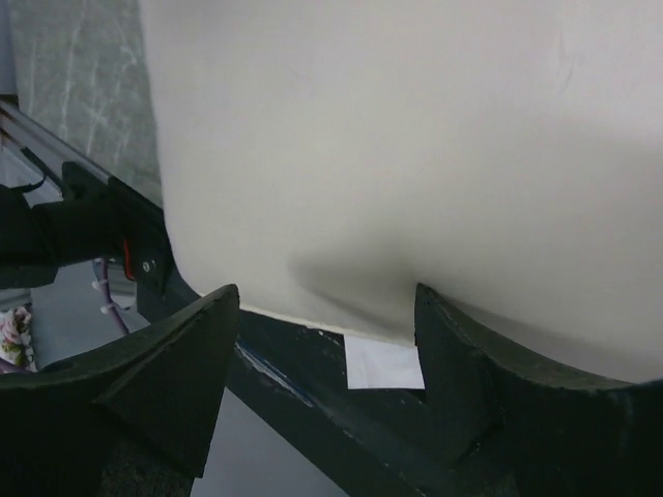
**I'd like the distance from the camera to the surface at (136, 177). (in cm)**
38.6 cm

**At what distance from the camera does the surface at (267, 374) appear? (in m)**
0.329 m

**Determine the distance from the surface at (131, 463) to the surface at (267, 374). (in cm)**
26.2 cm

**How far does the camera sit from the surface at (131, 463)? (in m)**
0.075 m

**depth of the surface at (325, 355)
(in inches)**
11.4 in

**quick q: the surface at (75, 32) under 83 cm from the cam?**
yes

